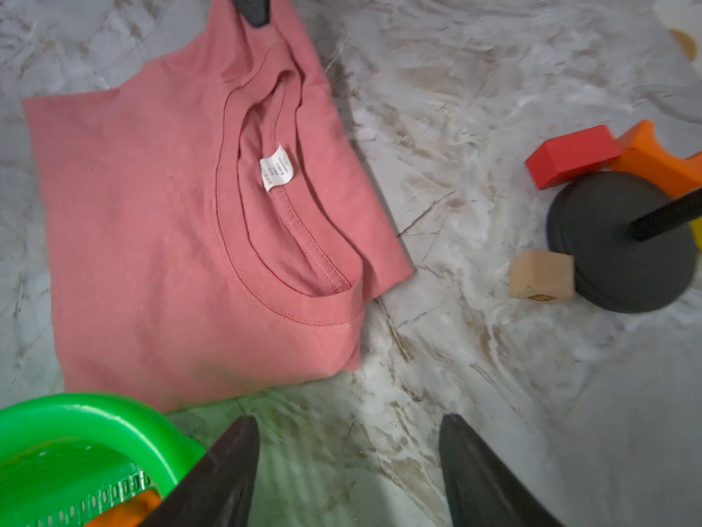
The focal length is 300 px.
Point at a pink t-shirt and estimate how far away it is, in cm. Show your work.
Position in the image: (214, 280)
Opposite edges: (178, 51), (251, 391)
Size in pixels = sqrt((251 - 178)^2 + (391 - 51)^2) = 348 px
Real size ≈ 28.4 cm
Depth = focal length * real size / size in pixels = 300 * 28.4 / 348 = 24.5 cm
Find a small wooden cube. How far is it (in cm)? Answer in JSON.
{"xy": [542, 269], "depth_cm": 21.1}
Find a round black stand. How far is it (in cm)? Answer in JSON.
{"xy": [633, 275], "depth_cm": 22.3}
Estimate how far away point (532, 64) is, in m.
0.295
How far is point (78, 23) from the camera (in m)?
0.293
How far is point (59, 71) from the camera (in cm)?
27.8
